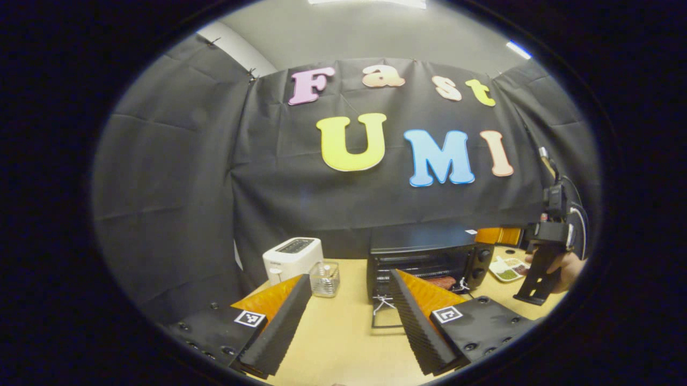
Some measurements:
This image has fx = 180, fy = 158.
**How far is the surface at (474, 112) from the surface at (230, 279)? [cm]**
180.7 cm.

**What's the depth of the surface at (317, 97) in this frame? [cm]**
89.1 cm.

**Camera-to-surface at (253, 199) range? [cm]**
84.0 cm.

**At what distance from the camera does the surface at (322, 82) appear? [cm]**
91.2 cm.

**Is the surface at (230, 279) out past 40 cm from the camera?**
Yes.

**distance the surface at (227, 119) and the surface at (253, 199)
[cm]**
59.9 cm.

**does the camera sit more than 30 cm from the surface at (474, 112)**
Yes.

